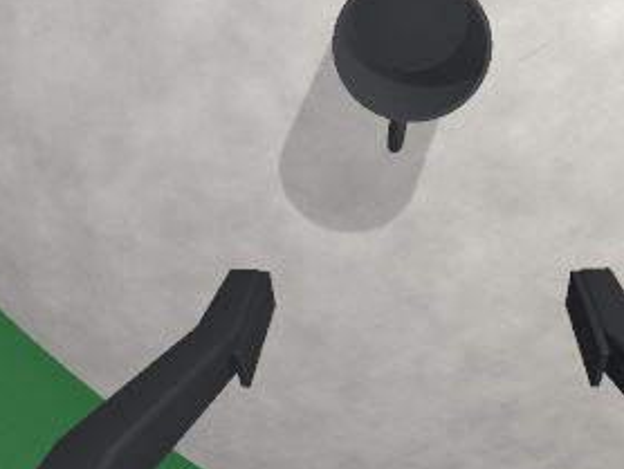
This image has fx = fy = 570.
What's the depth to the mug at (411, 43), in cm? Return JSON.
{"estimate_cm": 39.4}

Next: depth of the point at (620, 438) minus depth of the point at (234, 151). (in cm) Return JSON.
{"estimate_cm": 13.4}

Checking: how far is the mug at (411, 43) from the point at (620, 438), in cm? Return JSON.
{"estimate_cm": 54.4}

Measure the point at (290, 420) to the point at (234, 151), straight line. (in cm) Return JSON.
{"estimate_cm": 33.3}

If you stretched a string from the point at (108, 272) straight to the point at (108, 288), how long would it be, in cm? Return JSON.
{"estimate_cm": 2.1}

